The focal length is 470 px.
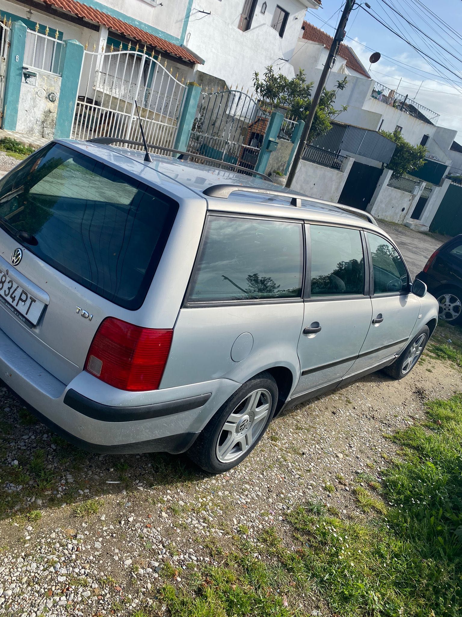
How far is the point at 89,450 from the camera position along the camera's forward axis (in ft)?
7.64

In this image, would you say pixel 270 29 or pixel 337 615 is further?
pixel 270 29

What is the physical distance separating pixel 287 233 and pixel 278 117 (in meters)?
10.8

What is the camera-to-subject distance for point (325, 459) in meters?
3.69

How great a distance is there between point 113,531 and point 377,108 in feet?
119

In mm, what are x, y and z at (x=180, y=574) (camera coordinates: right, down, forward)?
(-249, 1300, 2297)

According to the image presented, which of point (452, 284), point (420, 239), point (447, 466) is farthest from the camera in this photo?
point (420, 239)

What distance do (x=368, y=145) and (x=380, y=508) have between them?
76.5ft

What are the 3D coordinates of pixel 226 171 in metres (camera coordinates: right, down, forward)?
(-0.04, -1.10, 3.76)

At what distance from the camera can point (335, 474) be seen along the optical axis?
11.6ft

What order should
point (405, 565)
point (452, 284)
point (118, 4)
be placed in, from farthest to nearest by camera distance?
point (118, 4) → point (452, 284) → point (405, 565)

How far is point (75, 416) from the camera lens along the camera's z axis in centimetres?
223

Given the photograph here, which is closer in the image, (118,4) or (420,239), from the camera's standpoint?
(118,4)

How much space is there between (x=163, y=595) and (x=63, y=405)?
99 centimetres

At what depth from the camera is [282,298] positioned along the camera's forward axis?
2963 mm

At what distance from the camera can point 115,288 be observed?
7.25ft

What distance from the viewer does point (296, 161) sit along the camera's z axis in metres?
13.2

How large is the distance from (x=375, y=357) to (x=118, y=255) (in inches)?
121

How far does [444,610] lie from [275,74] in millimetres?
27195

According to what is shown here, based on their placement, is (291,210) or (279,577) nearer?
(279,577)

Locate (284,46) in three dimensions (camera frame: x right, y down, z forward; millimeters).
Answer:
(2964, -14621, 26219)

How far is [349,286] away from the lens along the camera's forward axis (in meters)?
3.69

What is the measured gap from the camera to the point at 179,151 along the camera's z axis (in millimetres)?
3605
